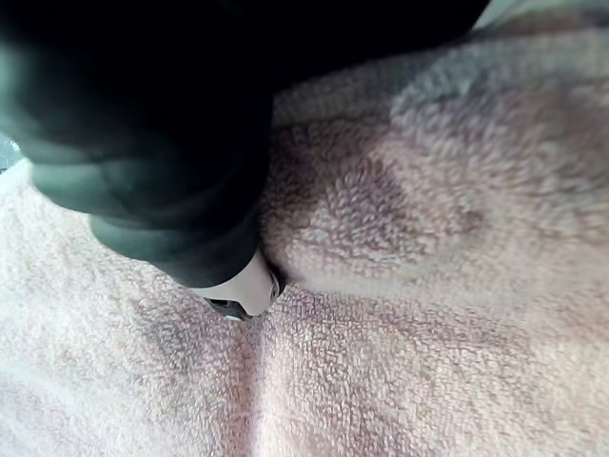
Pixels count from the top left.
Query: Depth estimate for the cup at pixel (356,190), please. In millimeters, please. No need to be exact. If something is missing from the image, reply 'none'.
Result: none
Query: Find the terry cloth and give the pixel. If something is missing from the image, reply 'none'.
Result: (428,286)
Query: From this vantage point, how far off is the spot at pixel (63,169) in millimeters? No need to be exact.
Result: 78 mm
